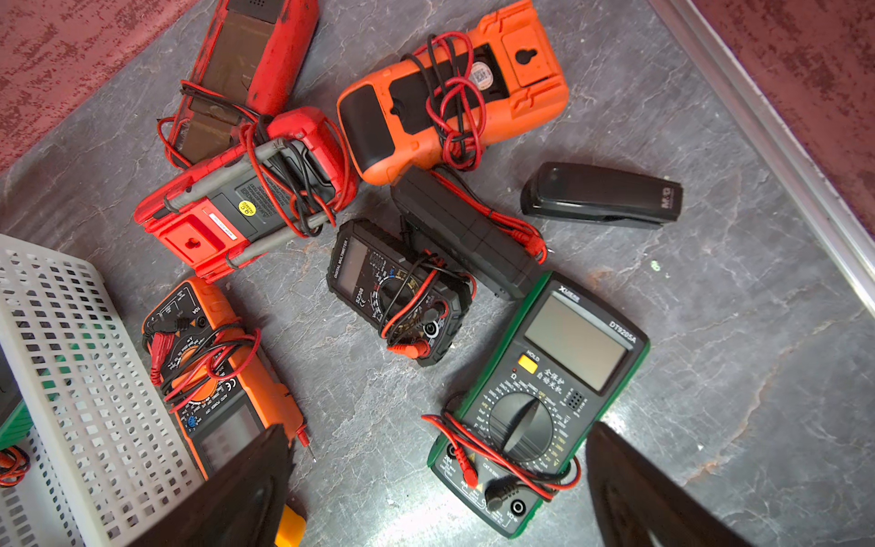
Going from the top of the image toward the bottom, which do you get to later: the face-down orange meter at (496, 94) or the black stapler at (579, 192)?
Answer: the black stapler
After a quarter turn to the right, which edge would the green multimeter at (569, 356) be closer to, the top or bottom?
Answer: bottom
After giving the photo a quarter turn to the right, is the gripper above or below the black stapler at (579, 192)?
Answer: above
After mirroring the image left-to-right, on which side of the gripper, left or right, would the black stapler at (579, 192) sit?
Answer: left
